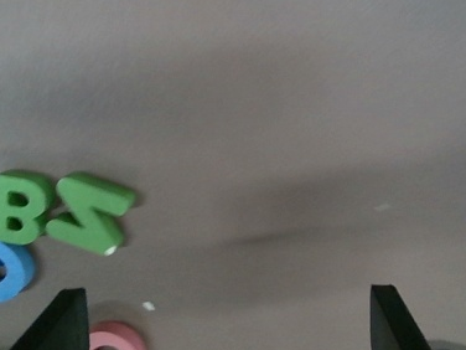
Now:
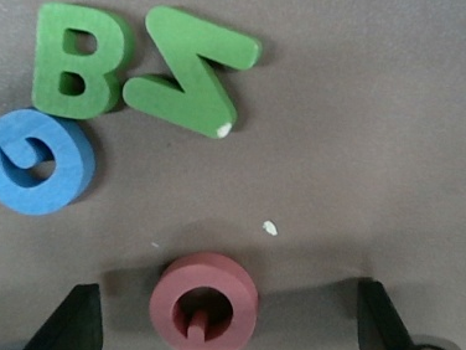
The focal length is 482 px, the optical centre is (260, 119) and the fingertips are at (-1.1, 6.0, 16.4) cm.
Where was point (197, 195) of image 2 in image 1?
[100, 286]
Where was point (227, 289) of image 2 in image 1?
[121, 346]
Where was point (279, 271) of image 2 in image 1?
[158, 331]
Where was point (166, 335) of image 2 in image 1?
out of view
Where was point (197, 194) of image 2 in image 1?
[100, 285]
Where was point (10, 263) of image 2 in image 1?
out of view
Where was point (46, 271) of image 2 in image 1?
[5, 334]
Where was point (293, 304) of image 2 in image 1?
out of view
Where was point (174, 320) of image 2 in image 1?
out of view
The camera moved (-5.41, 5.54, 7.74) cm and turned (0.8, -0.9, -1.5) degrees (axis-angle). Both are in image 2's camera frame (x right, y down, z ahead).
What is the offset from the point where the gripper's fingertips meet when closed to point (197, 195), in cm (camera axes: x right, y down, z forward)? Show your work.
Match in image 1: (100, 286)
Lens distortion: small
With the camera's turn undone = (100, 286) rotated by (-0.8, 0.9, 1.5) degrees = (103, 289)
Parallax in x = 103 - 197 = -94 px
Pixels from centre = 103 - 260 = -157 px
Depth = (focal length · move right - pixels from centre · move ahead) / parallax = (482 · (-5.41) - (-157) · 7.74) / (-94) = (-2607.62 - (-1215.18)) / (-94) = -1392.44 / (-94) = 14.8 cm
Right of the camera = (x - centre x) · depth / focal length = (197 - 260) · 14.8 / 482 = -1.9 cm
Down from the camera = (y - centre y) · depth / focal length = (195 - 119) · 14.8 / 482 = 2.3 cm
Offset = (right, down, depth) - fingertips = (-1.9, 2.3, 14.8) - (-1.1, 6.0, 16.4) = (-0.8, -3.7, -1.6) cm
Between the fingers? no
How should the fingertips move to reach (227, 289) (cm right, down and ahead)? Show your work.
Match in image 1: (121, 346)
Lens distortion: small
With the camera's turn undone = (121, 346) rotated by (-0.8, 0.9, 1.5) degrees = (122, 350)
Parallax in x = 122 - 227 = -105 px
Pixels from centre = 122 - 260 = -138 px
Depth = (focal length · move right - pixels from centre · move ahead) / parallax = (482 · (-5.41) - (-138) · 7.74) / (-105) = (-2607.62 - (-1068.12)) / (-105) = -1539.5 / (-105) = 14.7 cm
Right of the camera = (x - centre x) · depth / focal length = (227 - 260) · 14.7 / 482 = -1.0 cm
Down from the camera = (y - centre y) · depth / focal length = (289 - 119) · 14.7 / 482 = 5.2 cm
Offset = (right, down, depth) - fingertips = (-1.0, 5.2, 14.7) - (-1.1, 6.0, 16.4) = (0.1, -0.8, -1.7) cm
Between the fingers? yes
